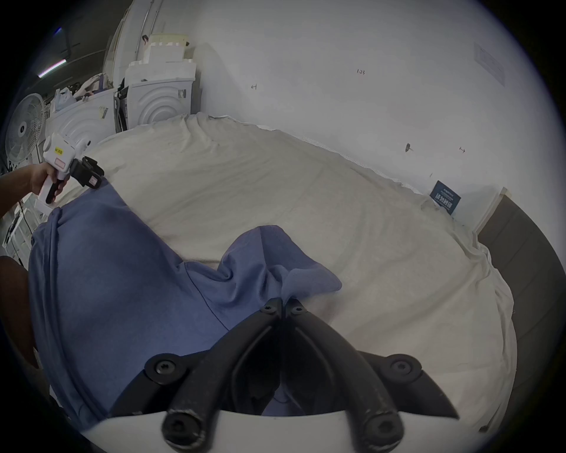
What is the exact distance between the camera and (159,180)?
0.287 meters

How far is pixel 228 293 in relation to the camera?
145mm

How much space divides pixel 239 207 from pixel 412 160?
829 millimetres

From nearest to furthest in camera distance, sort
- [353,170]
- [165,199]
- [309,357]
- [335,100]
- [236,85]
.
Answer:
[309,357]
[165,199]
[353,170]
[335,100]
[236,85]

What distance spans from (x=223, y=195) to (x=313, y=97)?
2.644 feet

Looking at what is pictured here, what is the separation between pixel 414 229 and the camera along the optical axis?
31.5 centimetres

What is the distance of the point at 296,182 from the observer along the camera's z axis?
366 mm

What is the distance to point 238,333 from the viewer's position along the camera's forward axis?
0.218 feet

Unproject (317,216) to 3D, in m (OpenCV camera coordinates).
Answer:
(0.060, -0.017, 0.285)

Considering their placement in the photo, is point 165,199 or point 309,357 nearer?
point 309,357

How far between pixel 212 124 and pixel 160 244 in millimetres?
812

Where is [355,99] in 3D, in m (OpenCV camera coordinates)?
(0.354, -0.618, 0.615)

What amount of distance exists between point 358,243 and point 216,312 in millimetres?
225

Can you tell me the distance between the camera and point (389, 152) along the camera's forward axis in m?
0.663

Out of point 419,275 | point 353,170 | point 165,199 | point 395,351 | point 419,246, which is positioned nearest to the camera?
point 395,351

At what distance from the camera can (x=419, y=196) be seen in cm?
54.6

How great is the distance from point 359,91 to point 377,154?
1.086 feet

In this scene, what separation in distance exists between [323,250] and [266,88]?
1058 mm

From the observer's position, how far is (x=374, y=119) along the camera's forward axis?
623 millimetres

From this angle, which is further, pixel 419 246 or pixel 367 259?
pixel 419 246

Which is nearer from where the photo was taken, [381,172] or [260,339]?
[260,339]

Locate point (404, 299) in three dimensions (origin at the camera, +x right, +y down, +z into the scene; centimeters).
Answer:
(17.3, 10.3, 18.3)

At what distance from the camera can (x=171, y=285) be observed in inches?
5.75
